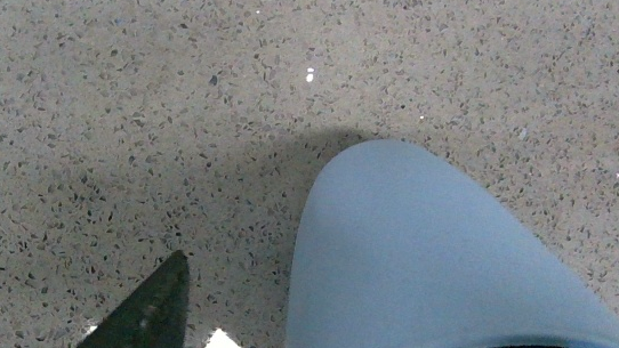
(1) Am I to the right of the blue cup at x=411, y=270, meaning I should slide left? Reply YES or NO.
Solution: NO
